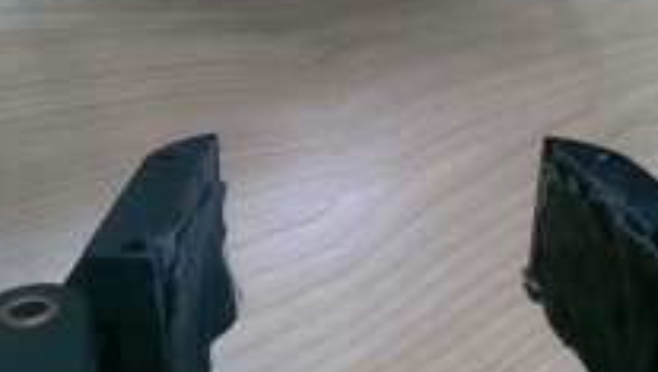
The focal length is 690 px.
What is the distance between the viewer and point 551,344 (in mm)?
231

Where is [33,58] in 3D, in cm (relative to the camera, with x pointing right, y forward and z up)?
(-8.1, 18.6, 3.5)

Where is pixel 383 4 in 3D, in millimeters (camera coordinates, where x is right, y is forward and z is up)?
(21, 271, 71)

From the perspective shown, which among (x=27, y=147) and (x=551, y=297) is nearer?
(x=551, y=297)

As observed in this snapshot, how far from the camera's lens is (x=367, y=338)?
19.7cm

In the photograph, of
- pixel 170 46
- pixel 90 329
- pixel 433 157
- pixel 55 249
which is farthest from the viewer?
pixel 433 157

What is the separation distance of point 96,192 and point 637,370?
0.139 meters

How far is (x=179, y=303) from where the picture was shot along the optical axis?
0.261ft

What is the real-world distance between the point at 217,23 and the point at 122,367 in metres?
0.166

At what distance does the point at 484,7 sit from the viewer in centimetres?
30.5

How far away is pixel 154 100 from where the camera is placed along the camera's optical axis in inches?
7.83

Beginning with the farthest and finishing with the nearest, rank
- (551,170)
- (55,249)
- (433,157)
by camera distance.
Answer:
(433,157), (55,249), (551,170)

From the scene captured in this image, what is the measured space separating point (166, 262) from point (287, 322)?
0.114m

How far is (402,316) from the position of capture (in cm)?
20.7

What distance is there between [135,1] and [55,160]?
6.4 centimetres

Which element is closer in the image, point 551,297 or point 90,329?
point 90,329

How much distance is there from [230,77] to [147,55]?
0.027 metres

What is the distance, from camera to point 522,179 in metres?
0.263

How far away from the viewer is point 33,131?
176mm

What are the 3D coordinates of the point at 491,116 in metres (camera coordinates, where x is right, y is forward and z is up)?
(0.064, 0.273, 0.028)

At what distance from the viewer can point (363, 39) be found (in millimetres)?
256

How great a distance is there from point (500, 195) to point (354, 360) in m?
0.095

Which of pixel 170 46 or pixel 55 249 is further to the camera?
pixel 170 46
